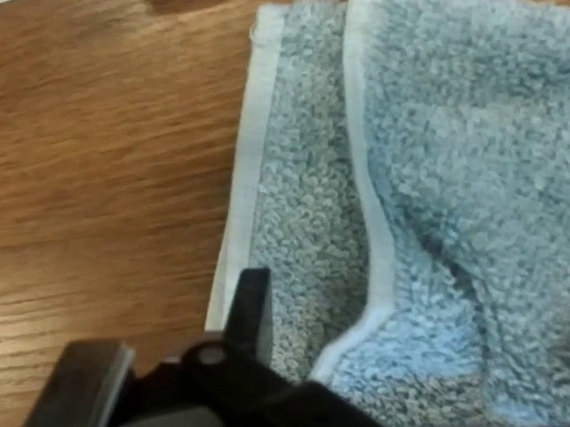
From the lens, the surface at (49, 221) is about 20.4 cm away.
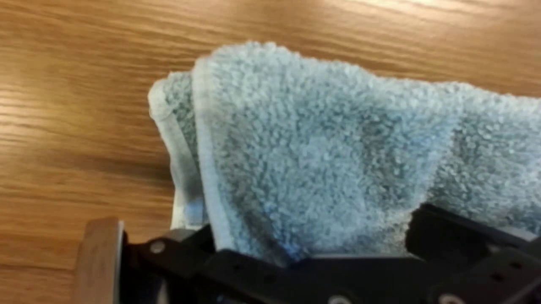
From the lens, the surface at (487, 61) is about 11.7 cm away.
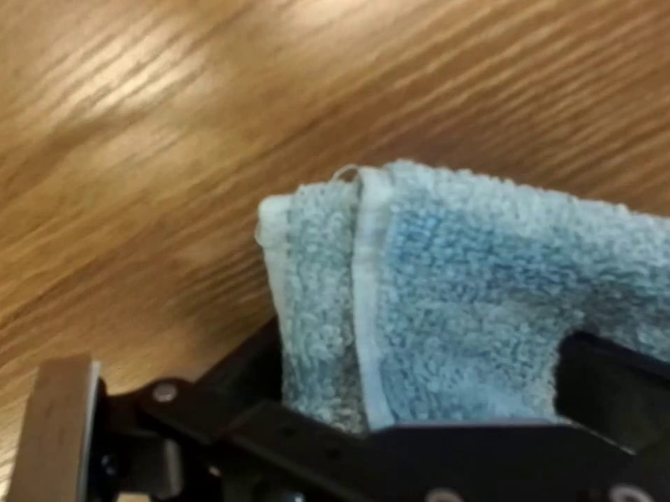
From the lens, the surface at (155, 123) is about 12.9 cm away.
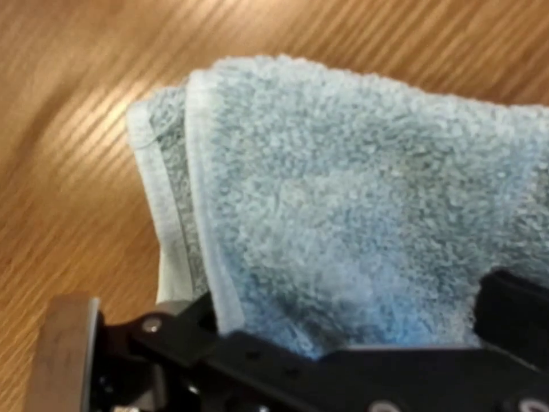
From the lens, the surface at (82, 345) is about 9.3 cm away.
